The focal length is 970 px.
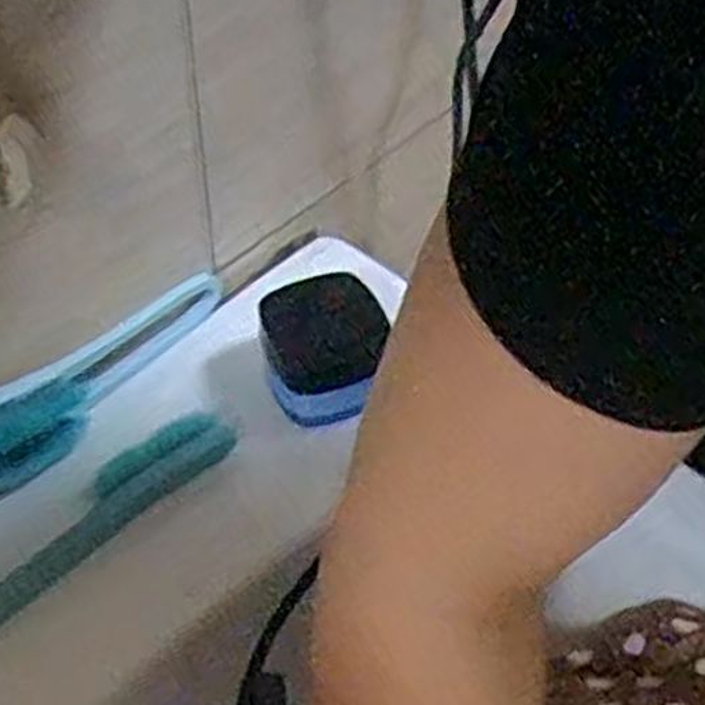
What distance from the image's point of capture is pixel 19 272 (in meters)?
0.454

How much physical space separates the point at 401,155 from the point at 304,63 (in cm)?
13.5

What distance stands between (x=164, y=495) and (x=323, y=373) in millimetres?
101

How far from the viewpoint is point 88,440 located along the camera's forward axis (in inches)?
19.40

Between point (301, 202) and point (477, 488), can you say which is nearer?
point (477, 488)

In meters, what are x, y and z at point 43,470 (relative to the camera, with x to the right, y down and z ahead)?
(-0.156, 0.060, 0.483)

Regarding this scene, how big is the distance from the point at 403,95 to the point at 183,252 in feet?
0.618

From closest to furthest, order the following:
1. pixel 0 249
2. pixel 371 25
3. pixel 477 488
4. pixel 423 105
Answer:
pixel 477 488
pixel 0 249
pixel 371 25
pixel 423 105

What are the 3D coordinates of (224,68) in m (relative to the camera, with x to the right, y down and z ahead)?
(-0.063, -0.140, 0.474)

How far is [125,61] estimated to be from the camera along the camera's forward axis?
42.6 cm

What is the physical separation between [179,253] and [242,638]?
20.8cm

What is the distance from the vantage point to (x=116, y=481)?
1.527 ft

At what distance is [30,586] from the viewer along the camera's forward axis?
1.459 feet

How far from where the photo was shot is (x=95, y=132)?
0.435 m

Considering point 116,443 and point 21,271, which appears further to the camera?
point 116,443

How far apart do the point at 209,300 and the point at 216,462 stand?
0.110 meters

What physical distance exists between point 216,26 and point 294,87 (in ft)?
0.267

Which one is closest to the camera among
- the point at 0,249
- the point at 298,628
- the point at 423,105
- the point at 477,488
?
the point at 477,488

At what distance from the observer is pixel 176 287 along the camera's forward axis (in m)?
0.532

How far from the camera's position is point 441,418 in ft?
1.010

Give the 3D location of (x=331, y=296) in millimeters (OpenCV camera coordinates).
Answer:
(-11, -30, 515)

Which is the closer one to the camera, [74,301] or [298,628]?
[298,628]

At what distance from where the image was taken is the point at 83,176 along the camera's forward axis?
17.46 inches
